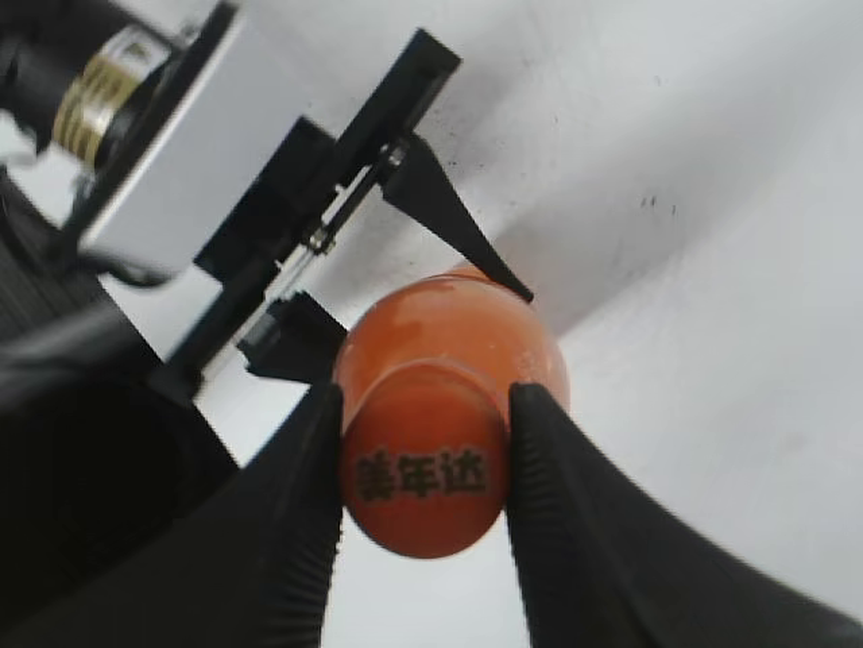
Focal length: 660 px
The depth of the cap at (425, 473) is 4.3 in.
